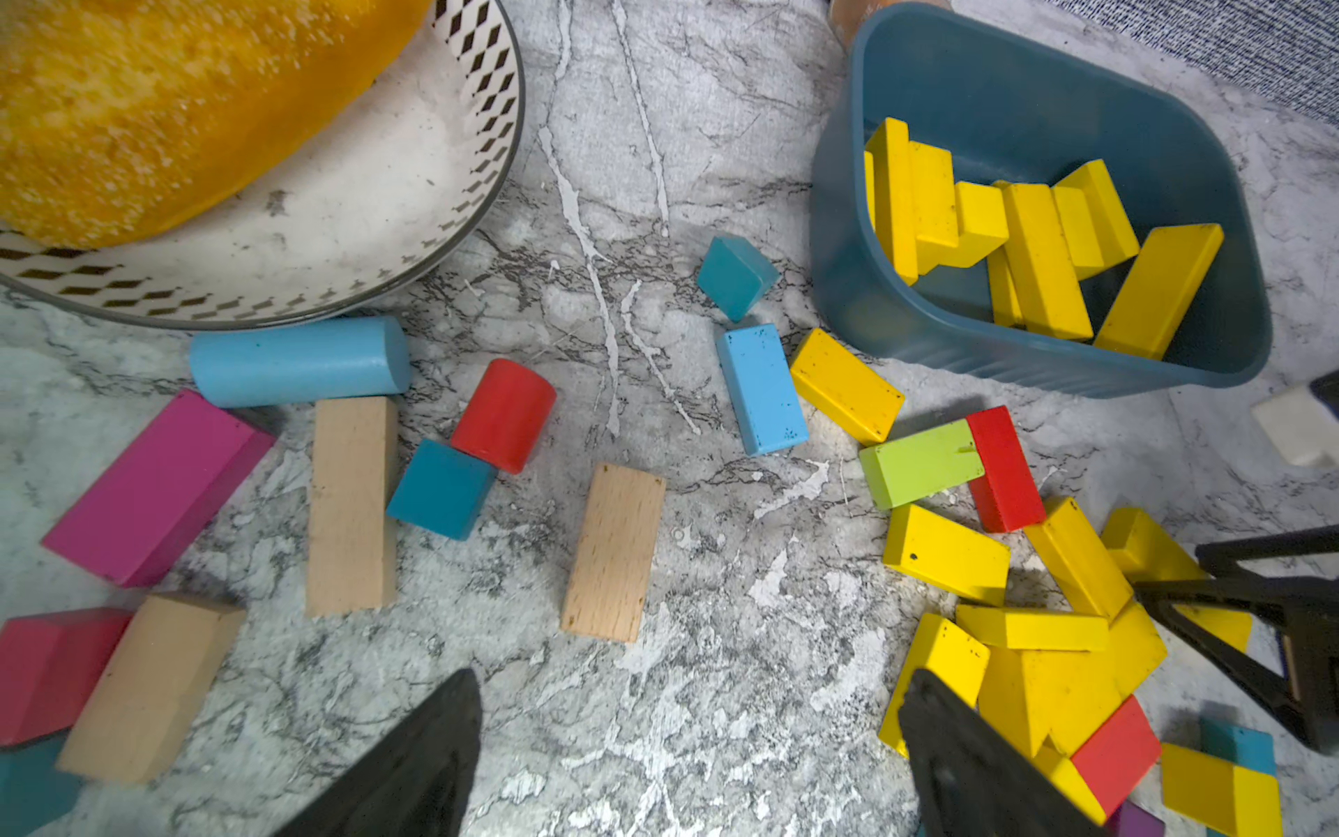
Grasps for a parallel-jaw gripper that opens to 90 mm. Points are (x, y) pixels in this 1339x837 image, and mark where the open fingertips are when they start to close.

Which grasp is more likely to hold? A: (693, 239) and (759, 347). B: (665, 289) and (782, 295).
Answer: A

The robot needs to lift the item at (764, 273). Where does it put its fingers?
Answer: [[699, 252], [759, 324]]

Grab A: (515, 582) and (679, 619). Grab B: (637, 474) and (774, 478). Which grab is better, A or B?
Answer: A

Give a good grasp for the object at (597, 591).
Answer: [[550, 536], [669, 560]]

